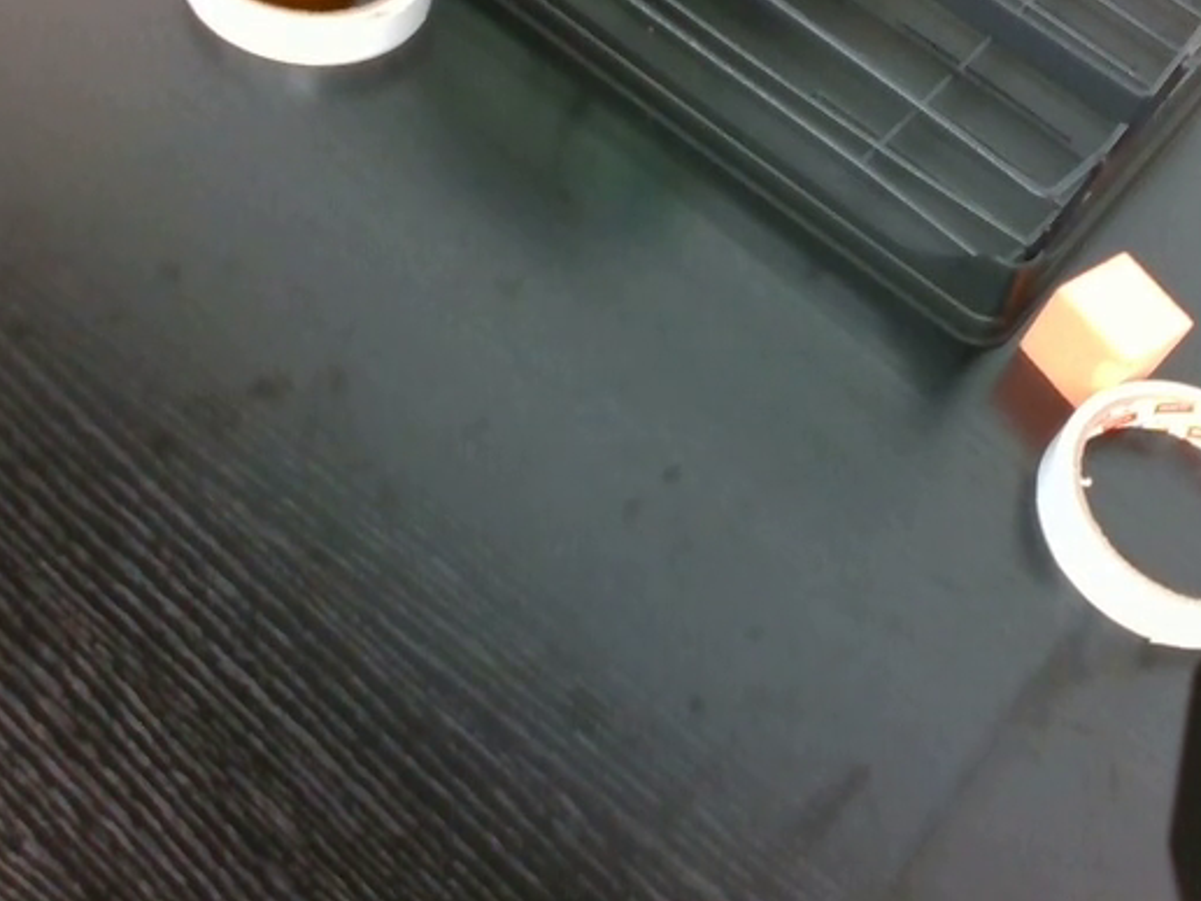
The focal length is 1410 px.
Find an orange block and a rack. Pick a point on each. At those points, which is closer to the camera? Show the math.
Orange block: at (1109, 327), depth: about 49.9 cm
Rack: at (962, 10), depth: about 43.9 cm
Compare the depths: 43.9 < 49.9
Closer to the camera: rack
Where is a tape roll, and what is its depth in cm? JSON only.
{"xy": [1185, 413], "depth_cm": 51.6}
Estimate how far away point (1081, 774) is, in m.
0.443
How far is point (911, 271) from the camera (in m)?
0.524
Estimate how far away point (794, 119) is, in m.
0.539
